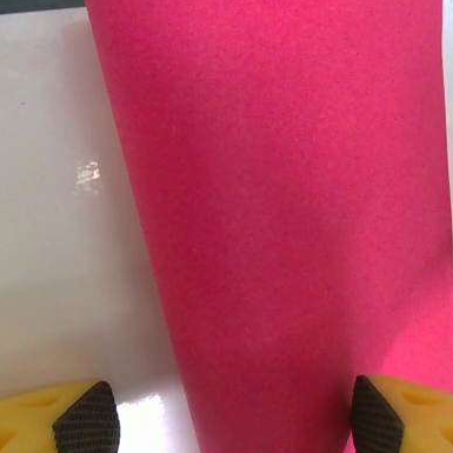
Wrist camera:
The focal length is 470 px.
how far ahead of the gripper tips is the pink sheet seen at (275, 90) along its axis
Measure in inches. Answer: 1.0 in.
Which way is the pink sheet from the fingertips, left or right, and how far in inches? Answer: Right 0.4 in.
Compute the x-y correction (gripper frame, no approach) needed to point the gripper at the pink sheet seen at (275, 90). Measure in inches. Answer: Right 0.4 in; up 2.2 in.
